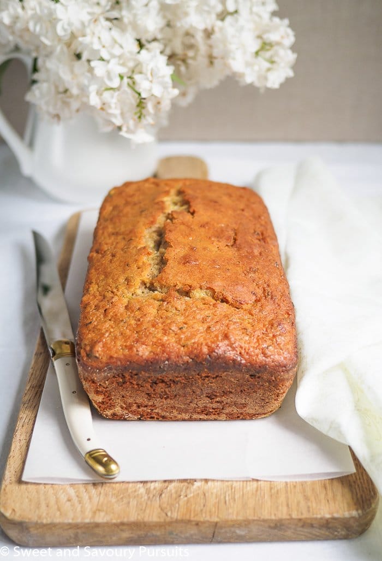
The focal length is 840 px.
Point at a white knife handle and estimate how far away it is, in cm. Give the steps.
Position in the image: (81, 415)
Endpoints: (53, 344), (103, 476)
Size in pixels = √((103 − 53)² + (476 − 344)²) = 141 px
True size ≈ 7.7 cm
Distance = focal length × true size ÷ size in pixels = 840 × 7.7 ÷ 141 = 45.9 cm
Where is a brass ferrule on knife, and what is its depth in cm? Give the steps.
Position in the image: (102, 463)
Endpoints: (87, 452), (117, 474)
Size in pixels = √((117 − 87)² + (474 − 452)²) = 37 px
True size ≈ 1.9 cm
Distance = focal length × true size ÷ size in pixels = 840 × 1.9 ÷ 37 = 43.1 cm
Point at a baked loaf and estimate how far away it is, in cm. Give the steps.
Position in the image: (185, 305)
Endpoints: (175, 180), (195, 417)
Size in pixels = √((195 − 175)² + (417 − 180)²) = 238 px
True size ≈ 13.3 cm
Distance = focal length × true size ÷ size in pixels = 840 × 13.3 ÷ 238 = 46.9 cm
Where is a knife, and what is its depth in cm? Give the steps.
Position in the image: (67, 362)
Endpoints: (33, 231), (100, 475)
Size in pixels = √((100 − 33)² + (475 − 231)²) = 253 px
True size ≈ 14.8 cm
Distance = focal length × true size ÷ size in pixels = 840 × 14.8 ÷ 253 = 49.1 cm
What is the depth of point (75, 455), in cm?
44.6
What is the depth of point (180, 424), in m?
0.467
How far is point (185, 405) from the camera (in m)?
0.465
